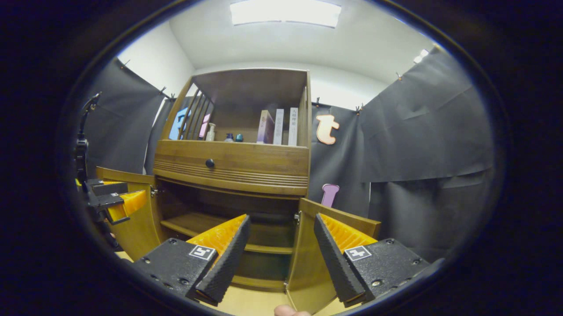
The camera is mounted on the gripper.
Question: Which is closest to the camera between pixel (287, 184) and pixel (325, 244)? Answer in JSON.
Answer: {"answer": "pixel (325, 244)"}

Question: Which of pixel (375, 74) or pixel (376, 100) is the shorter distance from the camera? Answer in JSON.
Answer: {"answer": "pixel (376, 100)"}

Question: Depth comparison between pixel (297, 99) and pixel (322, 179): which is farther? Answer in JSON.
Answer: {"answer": "pixel (322, 179)"}

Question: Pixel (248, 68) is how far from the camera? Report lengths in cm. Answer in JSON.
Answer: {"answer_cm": 51.9}

